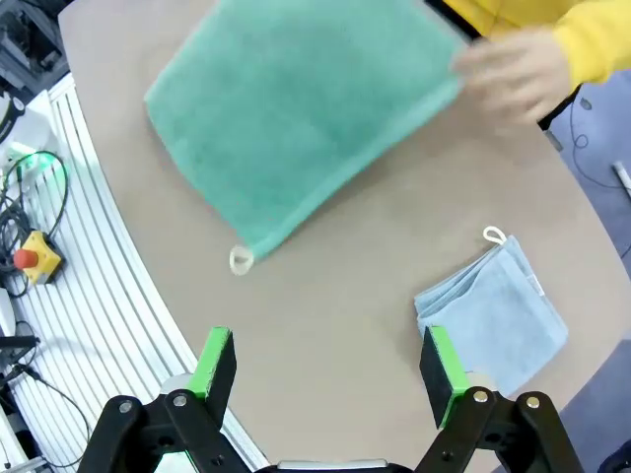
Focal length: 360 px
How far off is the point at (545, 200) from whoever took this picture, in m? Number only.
0.446
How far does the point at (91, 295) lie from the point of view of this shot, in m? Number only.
0.574
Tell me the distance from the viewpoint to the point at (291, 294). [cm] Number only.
43.3
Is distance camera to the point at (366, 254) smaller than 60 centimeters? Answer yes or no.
Yes.
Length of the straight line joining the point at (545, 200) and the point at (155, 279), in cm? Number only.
55.5
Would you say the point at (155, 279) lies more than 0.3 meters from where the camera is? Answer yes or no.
Yes.
